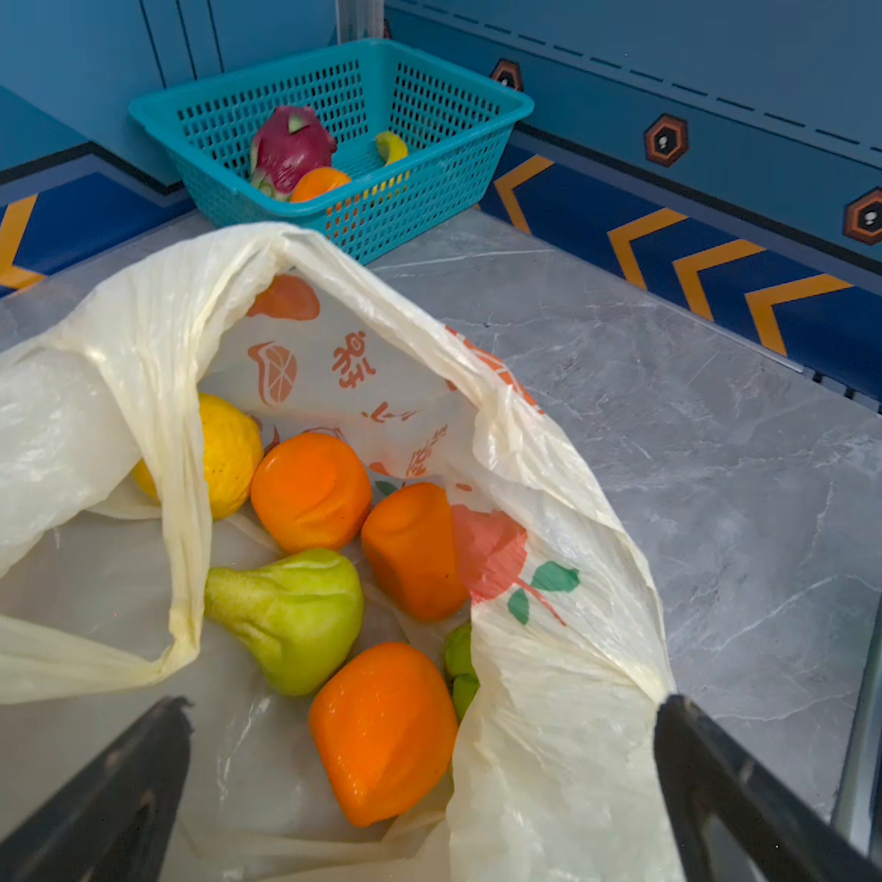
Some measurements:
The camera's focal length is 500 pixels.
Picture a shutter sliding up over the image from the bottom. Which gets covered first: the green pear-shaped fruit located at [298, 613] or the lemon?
the green pear-shaped fruit
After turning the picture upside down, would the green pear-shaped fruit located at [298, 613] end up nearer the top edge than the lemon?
yes
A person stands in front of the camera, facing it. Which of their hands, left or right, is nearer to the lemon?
right
